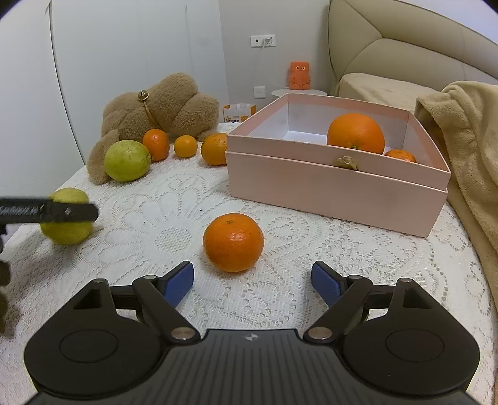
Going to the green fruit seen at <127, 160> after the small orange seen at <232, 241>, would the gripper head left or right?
Left
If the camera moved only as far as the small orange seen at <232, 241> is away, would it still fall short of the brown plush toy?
Yes
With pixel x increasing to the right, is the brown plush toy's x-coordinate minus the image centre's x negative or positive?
Negative
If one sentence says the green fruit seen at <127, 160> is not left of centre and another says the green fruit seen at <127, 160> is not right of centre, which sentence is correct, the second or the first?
The second
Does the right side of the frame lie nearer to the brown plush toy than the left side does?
No
